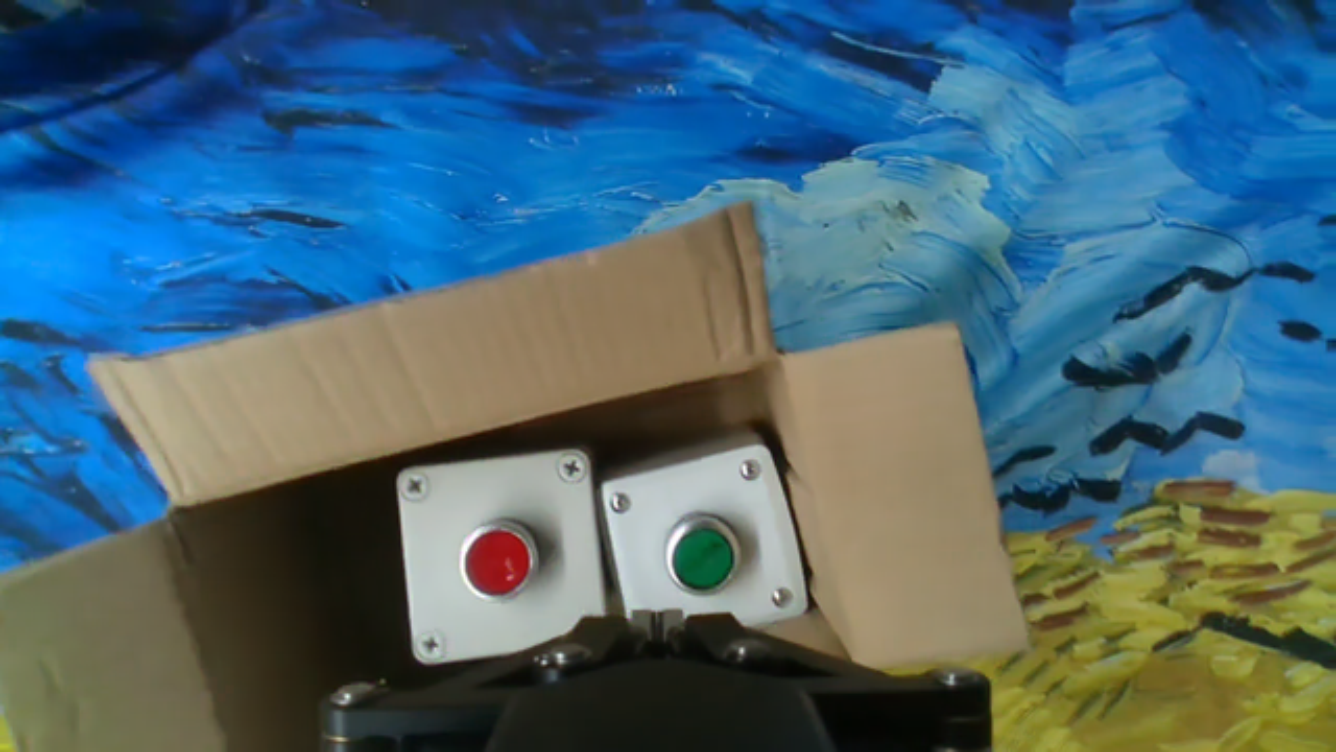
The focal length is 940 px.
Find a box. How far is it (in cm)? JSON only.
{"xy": [462, 358], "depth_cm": 29.1}
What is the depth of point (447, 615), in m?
0.360
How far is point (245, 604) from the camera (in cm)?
34.8
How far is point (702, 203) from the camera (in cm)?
44.9
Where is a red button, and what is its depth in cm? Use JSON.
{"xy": [497, 562], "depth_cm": 34.9}
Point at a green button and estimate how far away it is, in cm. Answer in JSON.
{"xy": [702, 554], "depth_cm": 35.9}
